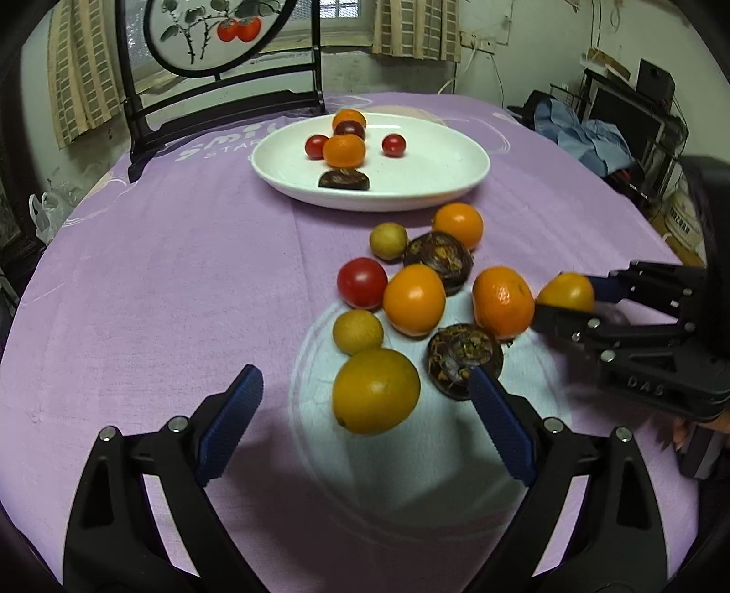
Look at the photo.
1. Looking at this photo, what's the depth of point 221,205? Give it in mm. A rough figure will do.
239
2. Length of the straight line joining point 404,530 and point 548,342? Give it in mm. A rough figure will do.
142
3. How much more distant from the viewpoint is point 348,256 than point 506,354? Give it in mm. A rough figure will do.
47
4. For this image, determine the depth of point 548,342. Give it in mm. A rough figure will do.
155
